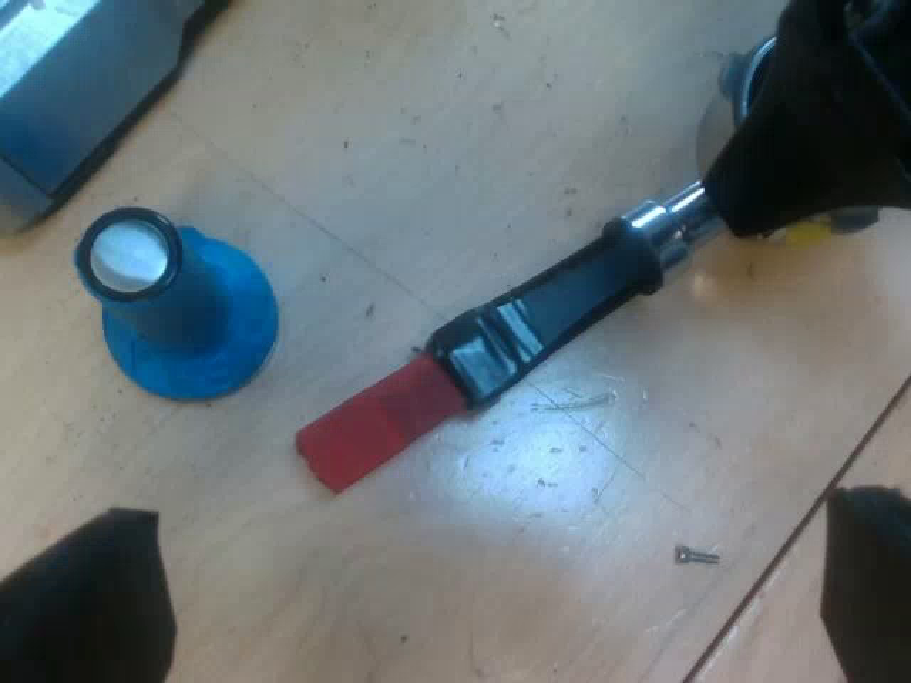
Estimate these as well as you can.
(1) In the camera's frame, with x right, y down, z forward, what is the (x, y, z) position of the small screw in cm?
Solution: (6.7, 5.9, 26.7)
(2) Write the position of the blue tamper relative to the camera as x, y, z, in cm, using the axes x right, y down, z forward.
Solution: (-7.0, -1.5, 21.9)
